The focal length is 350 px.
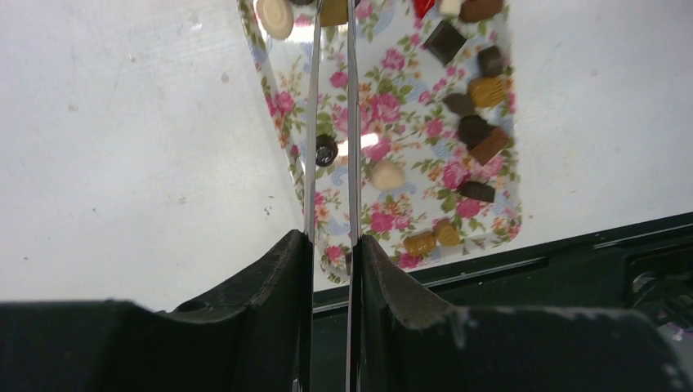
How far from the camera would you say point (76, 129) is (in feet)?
1.034

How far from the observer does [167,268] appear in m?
0.376

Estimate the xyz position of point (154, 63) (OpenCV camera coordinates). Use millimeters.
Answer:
(-163, -117, 299)

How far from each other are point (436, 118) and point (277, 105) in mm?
146

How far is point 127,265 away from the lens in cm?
37.2

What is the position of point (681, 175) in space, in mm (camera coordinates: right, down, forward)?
(361, -27, 374)

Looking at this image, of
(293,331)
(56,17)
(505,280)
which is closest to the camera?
(293,331)

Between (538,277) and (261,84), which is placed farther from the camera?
(538,277)

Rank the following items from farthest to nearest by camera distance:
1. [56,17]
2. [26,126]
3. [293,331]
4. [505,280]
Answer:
[505,280]
[26,126]
[56,17]
[293,331]

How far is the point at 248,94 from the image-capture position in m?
0.314

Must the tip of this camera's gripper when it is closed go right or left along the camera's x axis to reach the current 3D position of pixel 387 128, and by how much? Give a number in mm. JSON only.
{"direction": "right", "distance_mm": 45}

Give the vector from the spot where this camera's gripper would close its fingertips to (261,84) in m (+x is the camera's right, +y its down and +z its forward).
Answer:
(-0.064, -0.114, 0.145)

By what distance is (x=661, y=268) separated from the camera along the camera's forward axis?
1.353 ft

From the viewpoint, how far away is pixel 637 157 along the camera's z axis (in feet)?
1.190

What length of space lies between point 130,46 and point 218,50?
7.3 centimetres

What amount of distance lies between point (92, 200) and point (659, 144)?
1.877ft

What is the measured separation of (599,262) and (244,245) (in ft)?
1.340

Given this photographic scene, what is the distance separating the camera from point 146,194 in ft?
1.127

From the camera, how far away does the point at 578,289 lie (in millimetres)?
424

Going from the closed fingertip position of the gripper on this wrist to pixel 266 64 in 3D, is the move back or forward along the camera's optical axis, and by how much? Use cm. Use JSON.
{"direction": "forward", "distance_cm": 15.0}

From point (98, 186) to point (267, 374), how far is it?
0.344m

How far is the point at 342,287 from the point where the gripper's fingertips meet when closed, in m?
0.266

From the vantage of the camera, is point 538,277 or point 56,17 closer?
point 56,17

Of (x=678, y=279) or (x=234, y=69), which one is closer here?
(x=234, y=69)

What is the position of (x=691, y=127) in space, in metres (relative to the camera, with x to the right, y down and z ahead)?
(0.351, -0.073, 0.354)

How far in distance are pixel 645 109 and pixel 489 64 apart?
0.179 metres

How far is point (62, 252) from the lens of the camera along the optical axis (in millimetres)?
361
